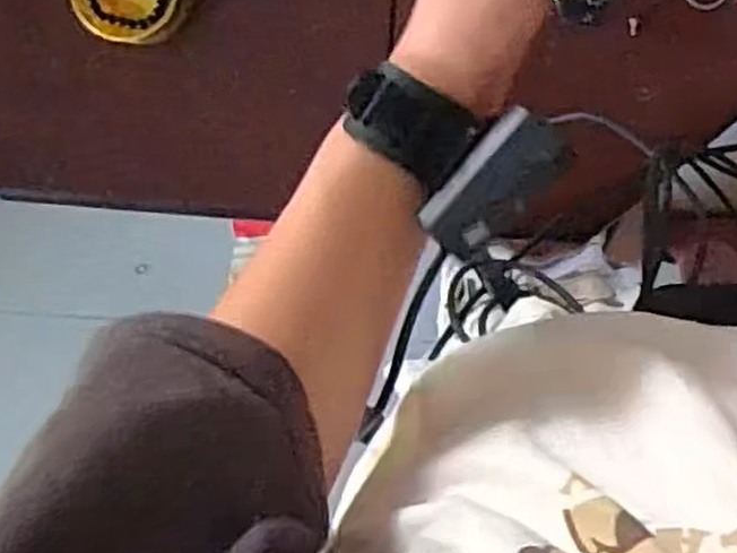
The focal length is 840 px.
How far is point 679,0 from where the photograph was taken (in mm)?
611

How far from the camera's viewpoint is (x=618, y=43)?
0.623 meters

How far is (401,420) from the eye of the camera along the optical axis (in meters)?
0.428

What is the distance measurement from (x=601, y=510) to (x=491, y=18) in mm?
198

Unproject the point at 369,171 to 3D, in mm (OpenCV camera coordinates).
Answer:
(1, -48, 378)

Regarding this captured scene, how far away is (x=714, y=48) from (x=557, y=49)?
131 mm

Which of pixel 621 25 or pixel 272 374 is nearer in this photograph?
pixel 272 374

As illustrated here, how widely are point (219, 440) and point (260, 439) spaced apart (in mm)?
21

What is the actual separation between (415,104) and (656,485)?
182 mm

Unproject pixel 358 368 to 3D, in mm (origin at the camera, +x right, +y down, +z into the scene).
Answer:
(-2, 39, 389)

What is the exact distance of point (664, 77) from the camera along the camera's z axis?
632 millimetres

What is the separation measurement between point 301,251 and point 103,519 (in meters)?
0.133

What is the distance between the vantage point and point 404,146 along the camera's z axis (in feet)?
1.150

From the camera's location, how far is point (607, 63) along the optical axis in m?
0.628

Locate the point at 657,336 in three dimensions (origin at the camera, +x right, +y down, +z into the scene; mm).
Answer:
(140, 29, 397)

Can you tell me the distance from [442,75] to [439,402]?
0.168 m

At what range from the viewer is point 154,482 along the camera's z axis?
28.8 centimetres

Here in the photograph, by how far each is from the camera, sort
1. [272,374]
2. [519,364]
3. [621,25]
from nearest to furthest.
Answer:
[272,374] → [519,364] → [621,25]

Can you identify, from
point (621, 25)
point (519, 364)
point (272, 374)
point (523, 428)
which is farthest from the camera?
point (621, 25)

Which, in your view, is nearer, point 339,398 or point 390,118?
point 390,118

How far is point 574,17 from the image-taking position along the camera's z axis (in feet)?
2.015

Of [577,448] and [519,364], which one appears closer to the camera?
[577,448]

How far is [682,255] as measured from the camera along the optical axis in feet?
2.046
